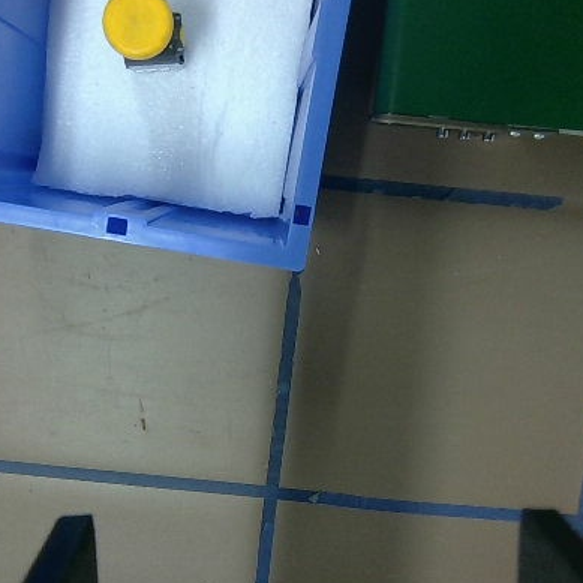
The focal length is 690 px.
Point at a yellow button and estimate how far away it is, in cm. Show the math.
Position in the image: (140, 20)
Edge pixels: (104, 23), (173, 23)
Size in the image = 173 − 104 = 69 px
Physical size ≈ 3.7 cm
Distance = focal length × physical size ÷ size in the image = 690 × 3.7 ÷ 69 = 37.0 cm
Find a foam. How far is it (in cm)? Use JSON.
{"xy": [195, 135], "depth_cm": 46.0}
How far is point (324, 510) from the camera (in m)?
0.536
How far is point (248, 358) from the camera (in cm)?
51.9
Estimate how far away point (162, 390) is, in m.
0.523
